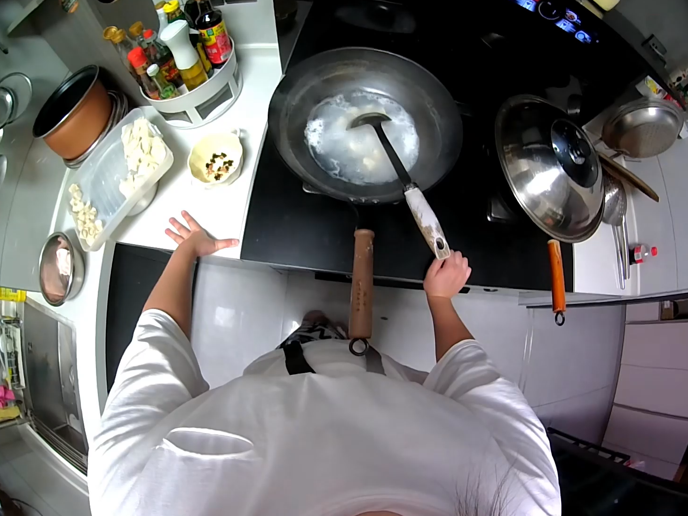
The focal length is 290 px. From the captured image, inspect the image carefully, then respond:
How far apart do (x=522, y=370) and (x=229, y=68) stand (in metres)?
1.899

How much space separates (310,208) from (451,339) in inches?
15.30

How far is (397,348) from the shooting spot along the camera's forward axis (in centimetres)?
136.4

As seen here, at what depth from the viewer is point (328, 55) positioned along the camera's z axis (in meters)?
0.491

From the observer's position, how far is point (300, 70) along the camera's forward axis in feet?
1.590

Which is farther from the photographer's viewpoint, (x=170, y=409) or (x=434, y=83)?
(x=434, y=83)

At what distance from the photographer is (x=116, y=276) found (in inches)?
24.61

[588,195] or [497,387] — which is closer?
[497,387]

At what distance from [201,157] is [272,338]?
92.9 centimetres

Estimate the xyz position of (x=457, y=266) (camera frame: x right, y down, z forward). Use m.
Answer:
(0.242, 0.020, 0.584)

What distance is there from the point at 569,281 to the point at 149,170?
110.4 centimetres

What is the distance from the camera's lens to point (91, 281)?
538 mm

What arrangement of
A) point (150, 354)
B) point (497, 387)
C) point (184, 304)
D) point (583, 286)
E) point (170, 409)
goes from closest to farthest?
1. point (170, 409)
2. point (150, 354)
3. point (497, 387)
4. point (184, 304)
5. point (583, 286)

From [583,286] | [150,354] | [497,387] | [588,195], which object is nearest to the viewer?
[150,354]

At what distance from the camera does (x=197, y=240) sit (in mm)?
513

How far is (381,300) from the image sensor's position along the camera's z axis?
139.7cm

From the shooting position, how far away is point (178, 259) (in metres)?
0.447

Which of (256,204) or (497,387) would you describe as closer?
(497,387)

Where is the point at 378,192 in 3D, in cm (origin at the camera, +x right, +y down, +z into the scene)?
(5.8, -11.0, 47.5)

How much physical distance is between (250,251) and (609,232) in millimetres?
1117

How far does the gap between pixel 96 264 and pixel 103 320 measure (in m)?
0.148

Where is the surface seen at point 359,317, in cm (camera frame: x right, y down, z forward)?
(2.0, 8.0, 38.2)

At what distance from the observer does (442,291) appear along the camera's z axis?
580mm
